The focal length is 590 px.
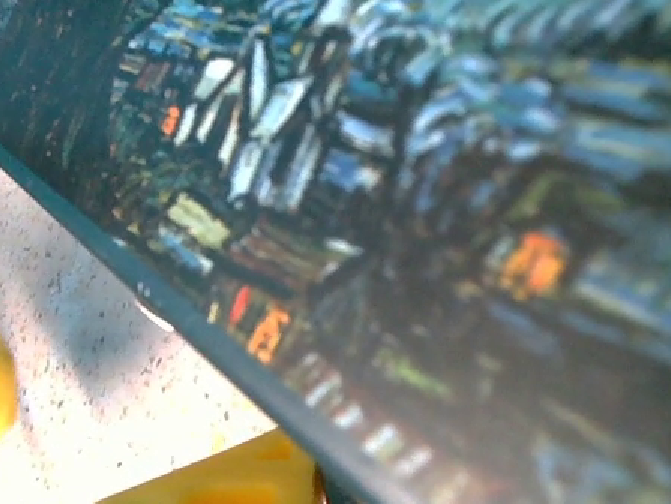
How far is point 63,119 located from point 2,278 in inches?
9.47

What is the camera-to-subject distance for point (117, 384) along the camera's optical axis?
18.7 centimetres

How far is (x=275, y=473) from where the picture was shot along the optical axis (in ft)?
0.245

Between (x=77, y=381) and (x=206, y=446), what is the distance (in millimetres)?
76

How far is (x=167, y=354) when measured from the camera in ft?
0.567

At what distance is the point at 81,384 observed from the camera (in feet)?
0.661

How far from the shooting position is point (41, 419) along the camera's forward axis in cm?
21.5

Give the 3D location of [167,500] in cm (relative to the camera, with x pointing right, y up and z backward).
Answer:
(-1.9, -2.9, -6.9)

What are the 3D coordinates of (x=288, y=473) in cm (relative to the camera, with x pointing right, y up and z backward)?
(-0.6, -2.8, -7.4)

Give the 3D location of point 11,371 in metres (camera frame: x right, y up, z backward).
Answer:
(-0.067, -0.025, -0.124)

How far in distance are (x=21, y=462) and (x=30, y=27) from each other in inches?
7.19

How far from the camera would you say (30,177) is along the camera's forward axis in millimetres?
70

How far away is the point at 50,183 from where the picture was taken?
0.065 meters

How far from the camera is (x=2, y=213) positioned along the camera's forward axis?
0.296m

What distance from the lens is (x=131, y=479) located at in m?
0.170
